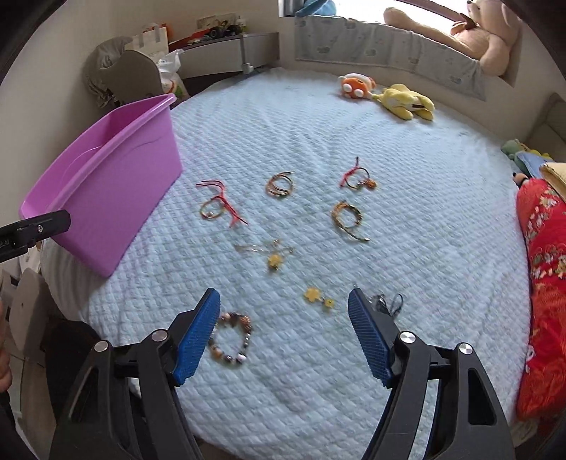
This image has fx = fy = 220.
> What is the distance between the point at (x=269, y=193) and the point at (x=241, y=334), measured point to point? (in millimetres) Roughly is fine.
Approx. 248 millimeters
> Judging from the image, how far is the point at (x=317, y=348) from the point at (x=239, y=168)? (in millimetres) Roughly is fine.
Approx. 375 millimeters
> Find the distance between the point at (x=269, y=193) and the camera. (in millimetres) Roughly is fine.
Approx. 393 millimeters
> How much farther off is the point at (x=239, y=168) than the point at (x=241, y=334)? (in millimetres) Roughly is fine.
Approx. 182 millimeters
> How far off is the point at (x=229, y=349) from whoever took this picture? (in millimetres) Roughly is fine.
Approx. 247 millimeters
